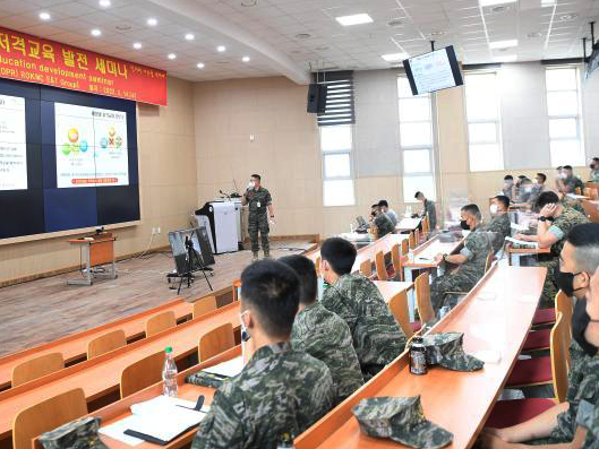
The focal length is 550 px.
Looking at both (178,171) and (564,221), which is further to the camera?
(178,171)

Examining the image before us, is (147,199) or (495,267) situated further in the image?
(147,199)

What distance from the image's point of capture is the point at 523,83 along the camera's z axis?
14.2 m

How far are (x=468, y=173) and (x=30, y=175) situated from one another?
9140 millimetres

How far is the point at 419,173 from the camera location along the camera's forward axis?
13940mm

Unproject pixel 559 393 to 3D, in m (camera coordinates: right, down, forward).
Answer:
(1.17, 0.76, 2.56)

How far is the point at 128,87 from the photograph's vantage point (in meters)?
10.9

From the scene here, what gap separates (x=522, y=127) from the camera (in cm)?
1426

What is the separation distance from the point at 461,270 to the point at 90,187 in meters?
7.16

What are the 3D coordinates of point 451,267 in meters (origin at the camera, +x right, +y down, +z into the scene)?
(1.84, 0.52, 6.82)

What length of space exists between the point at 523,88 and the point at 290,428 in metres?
14.2

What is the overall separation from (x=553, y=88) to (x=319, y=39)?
715cm

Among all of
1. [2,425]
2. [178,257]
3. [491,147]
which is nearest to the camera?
[2,425]

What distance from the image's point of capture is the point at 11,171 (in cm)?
860

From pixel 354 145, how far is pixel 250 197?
4.58 meters

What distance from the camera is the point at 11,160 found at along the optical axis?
859 cm

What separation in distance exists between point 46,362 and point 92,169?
7.65 m

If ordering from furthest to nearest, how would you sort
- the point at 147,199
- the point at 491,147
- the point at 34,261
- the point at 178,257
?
the point at 491,147 → the point at 147,199 → the point at 34,261 → the point at 178,257

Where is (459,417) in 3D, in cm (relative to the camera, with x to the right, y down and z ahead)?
(60, 73, 212)

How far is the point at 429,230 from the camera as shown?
1099cm

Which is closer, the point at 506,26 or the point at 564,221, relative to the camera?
the point at 564,221

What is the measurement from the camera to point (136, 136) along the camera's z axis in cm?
1138

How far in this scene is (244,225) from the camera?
44.0 feet
